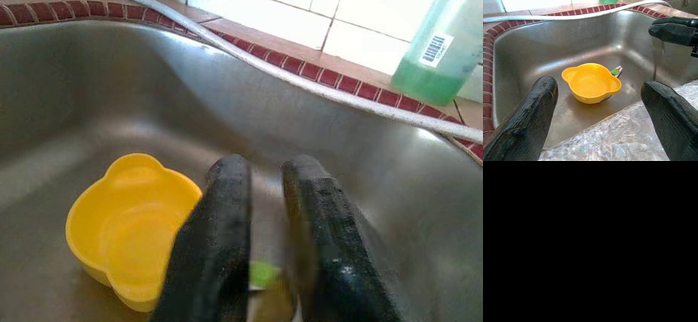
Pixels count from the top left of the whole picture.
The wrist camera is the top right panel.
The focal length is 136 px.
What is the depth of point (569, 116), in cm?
31.4
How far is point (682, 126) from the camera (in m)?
0.06
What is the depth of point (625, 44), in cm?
48.1
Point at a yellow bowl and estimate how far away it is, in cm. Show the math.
Location: (591, 82)
Edges: (571, 91), (610, 72)
Span in pixels = sqrt((610 - 571)**2 + (91 - 72)**2) = 43 px
Physical span ~ 11.0 cm
Distance = focal length * physical span / span in pixels = 136 * 11.0 / 43 = 34.8 cm
